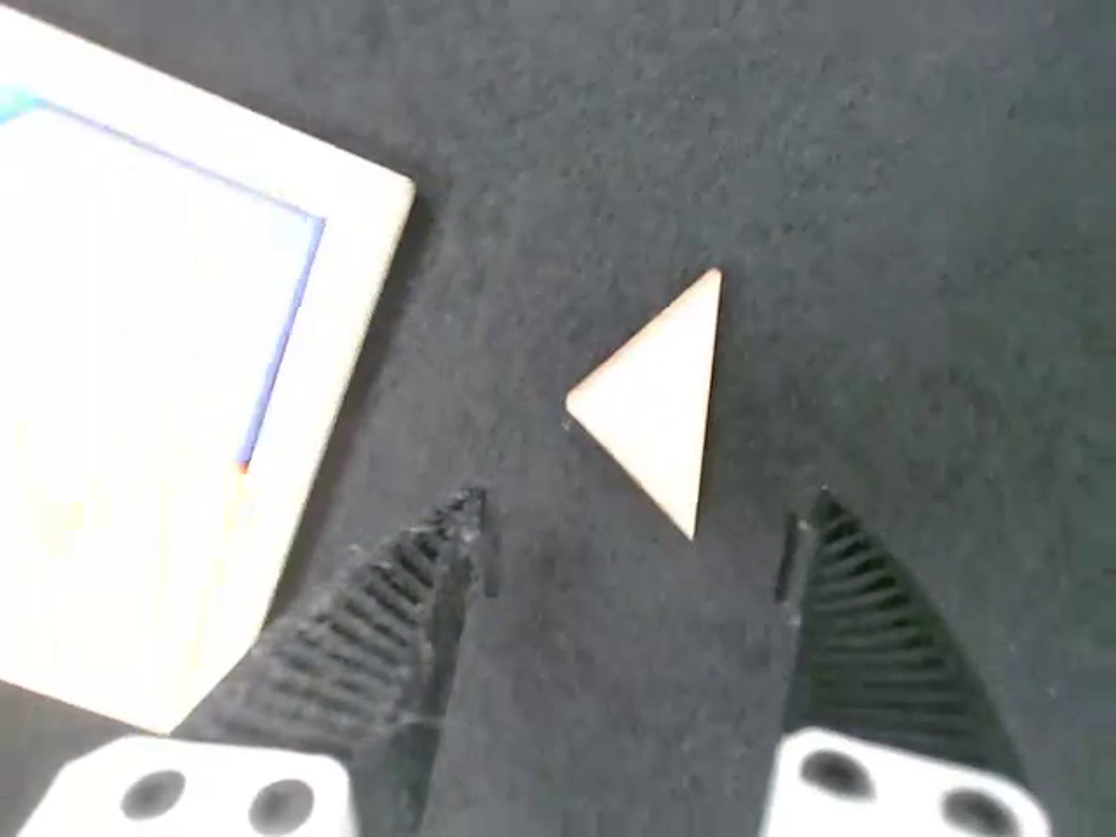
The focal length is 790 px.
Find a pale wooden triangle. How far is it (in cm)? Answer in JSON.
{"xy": [640, 401], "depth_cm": 14.9}
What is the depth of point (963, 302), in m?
0.147
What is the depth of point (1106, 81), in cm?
13.6
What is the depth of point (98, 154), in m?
0.136
